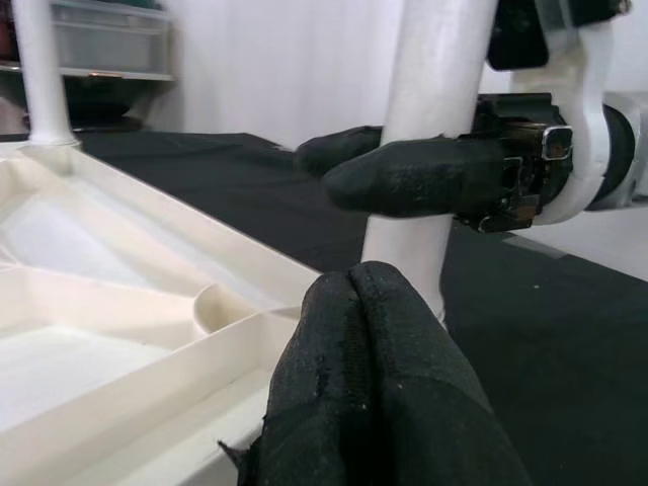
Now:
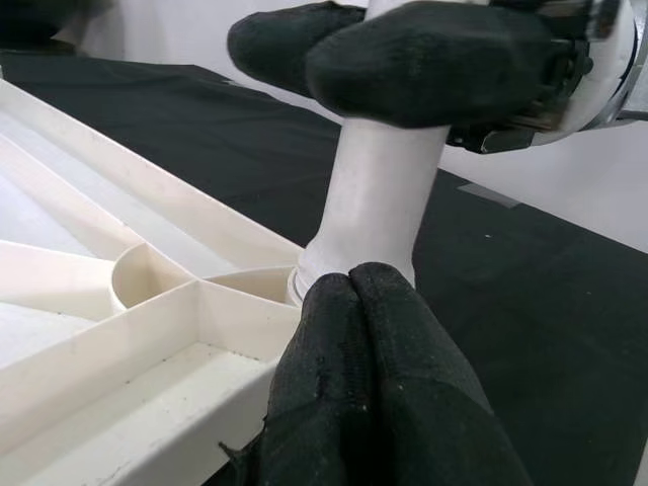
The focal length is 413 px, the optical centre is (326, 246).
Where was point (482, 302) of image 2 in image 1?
[536, 349]
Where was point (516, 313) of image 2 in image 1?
[572, 360]
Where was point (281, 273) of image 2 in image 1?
hidden
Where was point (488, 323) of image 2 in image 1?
[544, 370]
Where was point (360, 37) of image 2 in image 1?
moved
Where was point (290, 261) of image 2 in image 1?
hidden
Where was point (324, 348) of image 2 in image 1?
on the gripper
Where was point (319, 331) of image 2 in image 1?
on the gripper
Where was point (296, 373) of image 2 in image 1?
on the gripper
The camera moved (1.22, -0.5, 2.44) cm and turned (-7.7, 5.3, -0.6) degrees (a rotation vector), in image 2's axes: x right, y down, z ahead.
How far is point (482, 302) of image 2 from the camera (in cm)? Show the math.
Match in image 1: (536, 349)
Lens distortion: small
Without the rotation = (536, 349) rotated by (7.7, -5.3, 0.6) degrees = (485, 291)
Parallax in y = 291 − 302 = -11 px
Pixels from centre = 291 − 246 = 45 px
Depth = (focal length × move down − pixels from centre × move ahead) ÷ parallax = (413 × (-0.5) − 45 × 2.44) ÷ (-11) = (-206.5 − 109.8) ÷ (-11) = -316.3 ÷ (-11) = 28.8 cm
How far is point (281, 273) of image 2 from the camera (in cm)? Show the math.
Match in image 1: hidden, so can't triangulate
Depth by eye ≈ 17.1 cm
